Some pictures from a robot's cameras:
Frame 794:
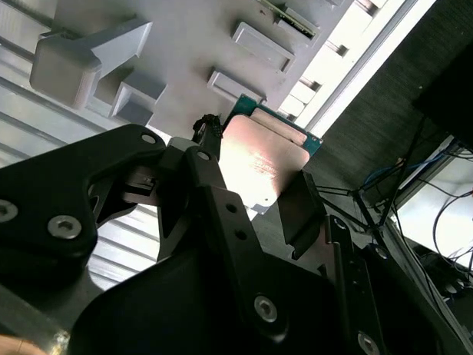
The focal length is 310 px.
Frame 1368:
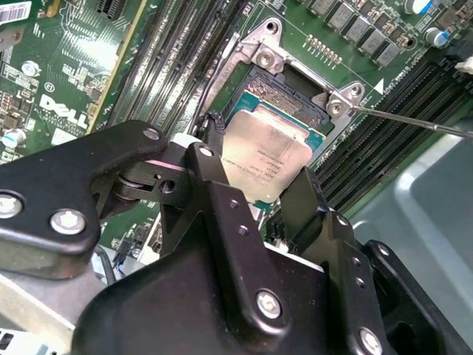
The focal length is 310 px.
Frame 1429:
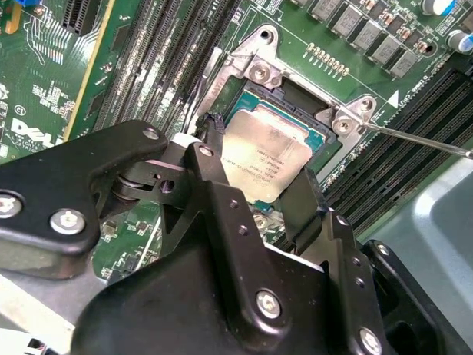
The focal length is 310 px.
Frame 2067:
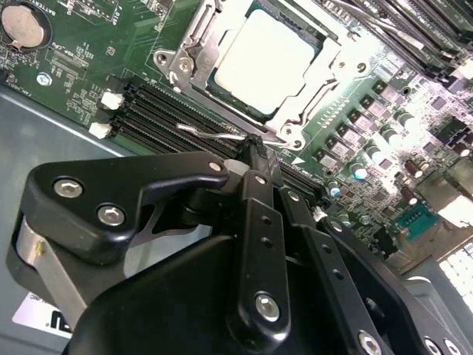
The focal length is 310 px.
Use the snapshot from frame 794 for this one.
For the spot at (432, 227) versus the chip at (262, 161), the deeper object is the spot at (432, 227).
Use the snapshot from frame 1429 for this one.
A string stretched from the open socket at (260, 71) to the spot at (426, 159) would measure 0.099 metres.
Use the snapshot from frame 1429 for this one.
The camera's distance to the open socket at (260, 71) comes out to 0.128 metres.
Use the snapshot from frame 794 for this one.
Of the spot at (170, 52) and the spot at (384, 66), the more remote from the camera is the spot at (384, 66).
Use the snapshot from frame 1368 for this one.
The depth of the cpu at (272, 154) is 0.148 metres.
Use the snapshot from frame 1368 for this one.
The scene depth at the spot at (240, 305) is 0.061 metres.
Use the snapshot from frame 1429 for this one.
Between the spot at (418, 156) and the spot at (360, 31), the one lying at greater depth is the spot at (418, 156).
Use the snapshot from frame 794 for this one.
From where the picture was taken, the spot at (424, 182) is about 1.210 metres away.
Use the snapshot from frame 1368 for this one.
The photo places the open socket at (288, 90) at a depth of 0.160 metres.
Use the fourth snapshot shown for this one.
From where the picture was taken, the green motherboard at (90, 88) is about 0.177 metres away.
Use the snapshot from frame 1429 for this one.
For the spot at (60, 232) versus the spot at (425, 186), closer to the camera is the spot at (60, 232).
